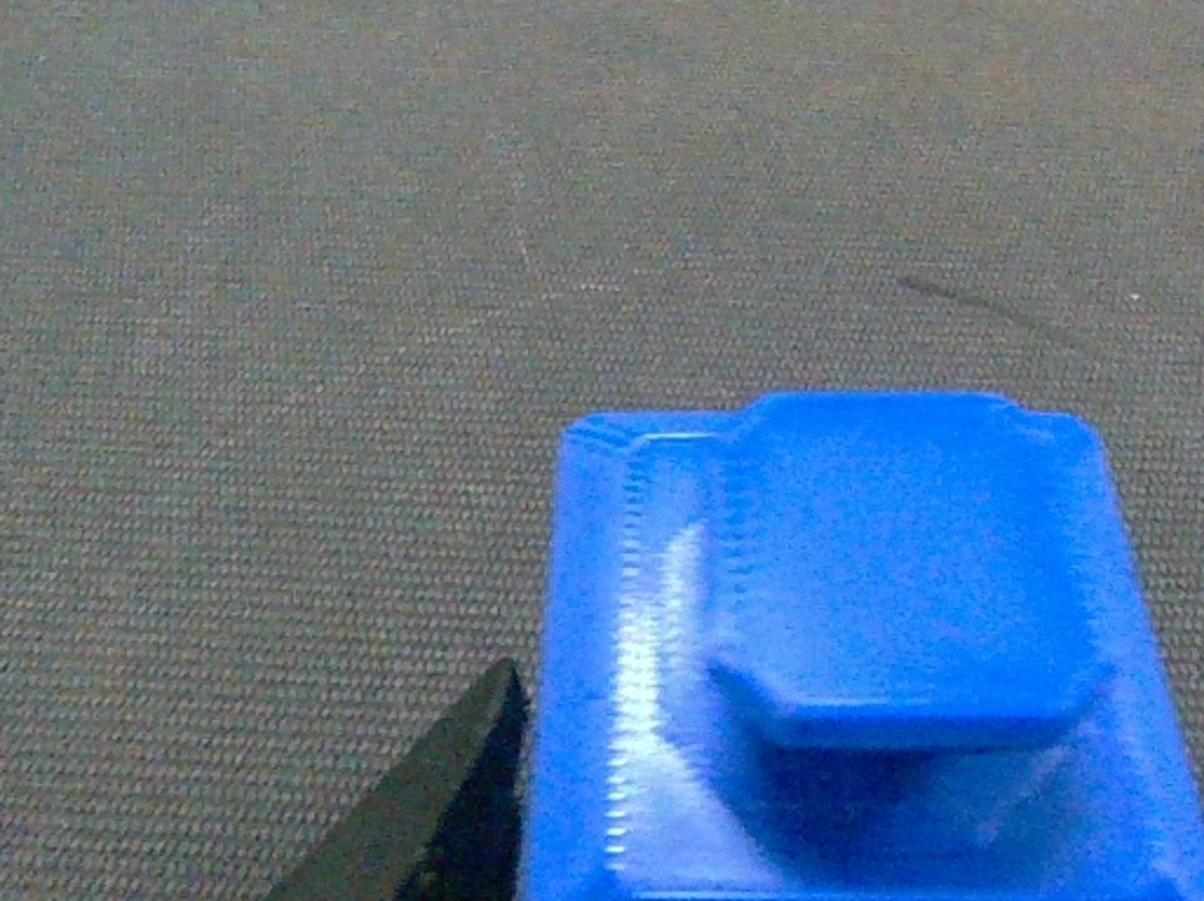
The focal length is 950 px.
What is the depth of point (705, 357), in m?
0.177
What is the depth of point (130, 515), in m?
0.157
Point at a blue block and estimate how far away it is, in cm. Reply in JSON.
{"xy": [862, 773], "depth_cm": 5.9}
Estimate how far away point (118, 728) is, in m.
0.136
